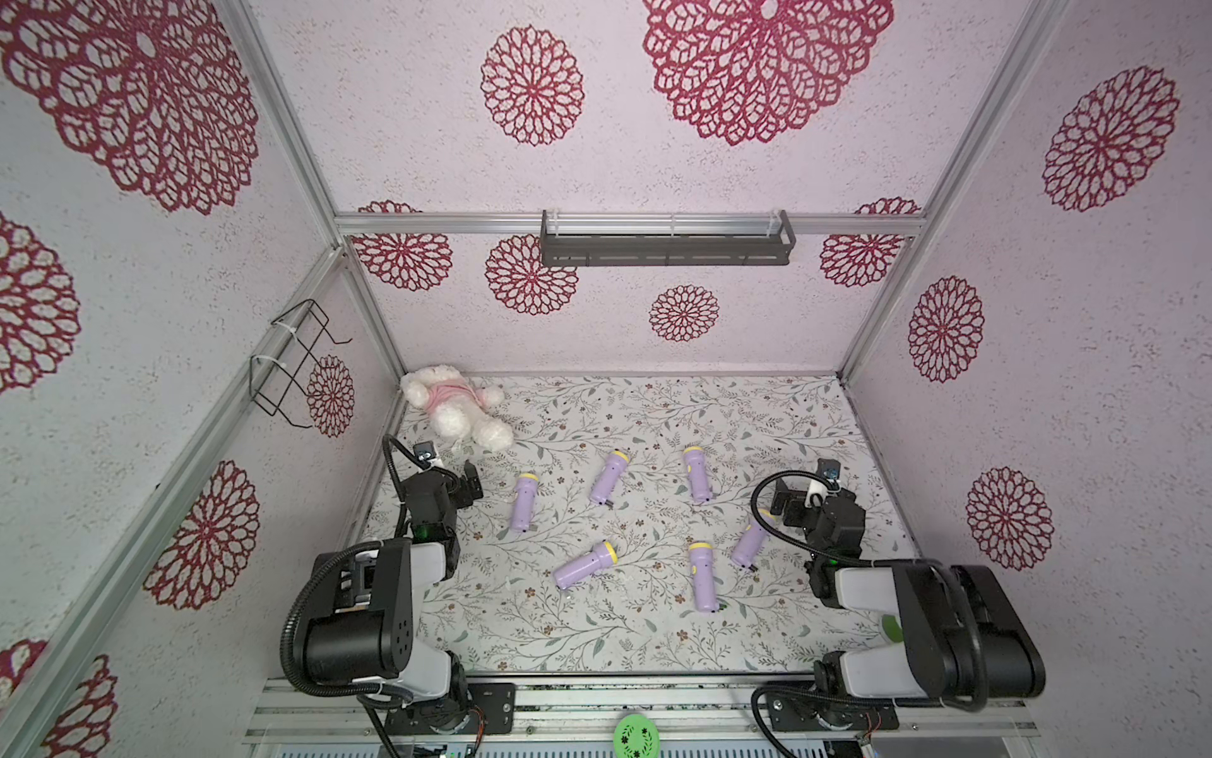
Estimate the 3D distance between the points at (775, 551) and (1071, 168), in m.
0.751
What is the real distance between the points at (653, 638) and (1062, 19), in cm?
114.2
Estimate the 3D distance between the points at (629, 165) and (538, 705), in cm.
95.4
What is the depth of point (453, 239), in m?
0.980
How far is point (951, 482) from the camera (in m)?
0.917
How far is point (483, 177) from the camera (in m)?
0.886
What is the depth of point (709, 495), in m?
0.983
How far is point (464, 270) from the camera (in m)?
1.037
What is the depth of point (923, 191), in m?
0.912
